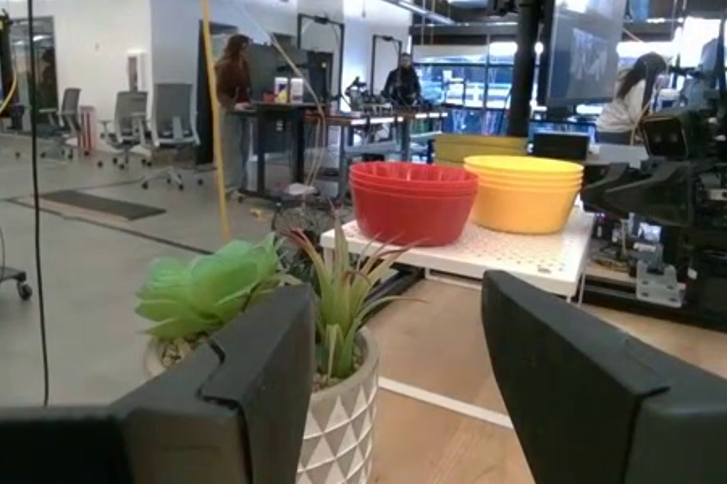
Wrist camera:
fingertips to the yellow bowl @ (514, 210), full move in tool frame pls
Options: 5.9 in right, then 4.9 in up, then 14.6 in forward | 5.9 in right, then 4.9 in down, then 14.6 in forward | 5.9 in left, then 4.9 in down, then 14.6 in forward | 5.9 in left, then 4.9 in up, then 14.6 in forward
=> 5.9 in right, then 4.9 in down, then 14.6 in forward
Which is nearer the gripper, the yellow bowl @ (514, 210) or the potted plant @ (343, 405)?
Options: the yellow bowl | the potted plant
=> the potted plant
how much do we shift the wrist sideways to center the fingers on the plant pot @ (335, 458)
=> 0.6 in left
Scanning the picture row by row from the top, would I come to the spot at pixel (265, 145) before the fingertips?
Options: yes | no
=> yes
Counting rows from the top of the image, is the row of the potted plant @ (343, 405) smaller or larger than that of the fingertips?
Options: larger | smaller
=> larger
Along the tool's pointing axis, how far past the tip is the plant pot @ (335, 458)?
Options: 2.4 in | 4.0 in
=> 4.0 in
